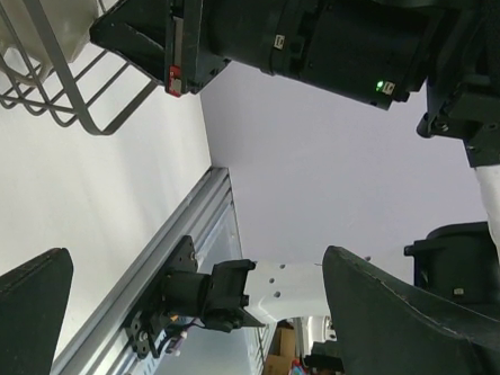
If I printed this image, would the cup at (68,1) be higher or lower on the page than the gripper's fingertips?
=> higher
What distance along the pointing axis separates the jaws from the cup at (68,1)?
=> about 21.5 cm
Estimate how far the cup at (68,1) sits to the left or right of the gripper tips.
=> left by 8.8 cm
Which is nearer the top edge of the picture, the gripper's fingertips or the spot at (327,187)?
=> the spot at (327,187)
